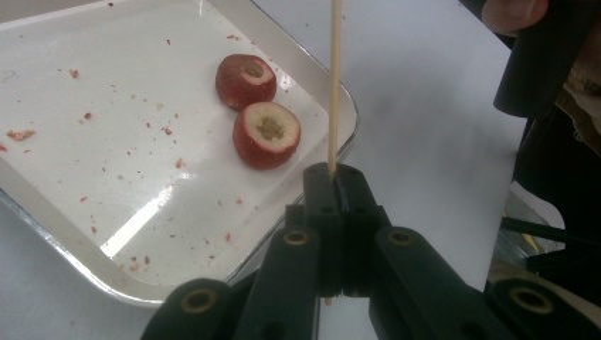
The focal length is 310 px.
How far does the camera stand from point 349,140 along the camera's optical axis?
161 millimetres

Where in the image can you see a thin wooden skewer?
(333,85)

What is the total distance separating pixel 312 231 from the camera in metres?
0.073

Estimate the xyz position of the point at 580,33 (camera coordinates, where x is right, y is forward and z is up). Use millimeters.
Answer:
(128, 140, 63)

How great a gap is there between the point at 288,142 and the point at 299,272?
86 mm

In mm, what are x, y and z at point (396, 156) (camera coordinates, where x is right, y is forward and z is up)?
(62, 202, 9)

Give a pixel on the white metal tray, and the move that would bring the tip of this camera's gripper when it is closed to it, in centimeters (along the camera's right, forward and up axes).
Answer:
(107, 106), offset (-9.2, 1.7, 3.4)

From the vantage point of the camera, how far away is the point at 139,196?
0.391 ft

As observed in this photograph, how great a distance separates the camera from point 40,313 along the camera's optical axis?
9.4cm

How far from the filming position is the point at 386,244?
0.068 m

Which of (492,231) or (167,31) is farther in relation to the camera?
(492,231)

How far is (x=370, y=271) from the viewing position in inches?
3.02

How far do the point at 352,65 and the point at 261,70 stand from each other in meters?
0.098

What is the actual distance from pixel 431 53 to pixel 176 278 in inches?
11.60

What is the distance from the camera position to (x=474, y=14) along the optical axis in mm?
400

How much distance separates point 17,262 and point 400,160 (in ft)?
0.624

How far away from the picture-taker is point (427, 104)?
0.817 feet

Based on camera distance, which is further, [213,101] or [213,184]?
[213,101]

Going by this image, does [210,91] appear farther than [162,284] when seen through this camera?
Yes
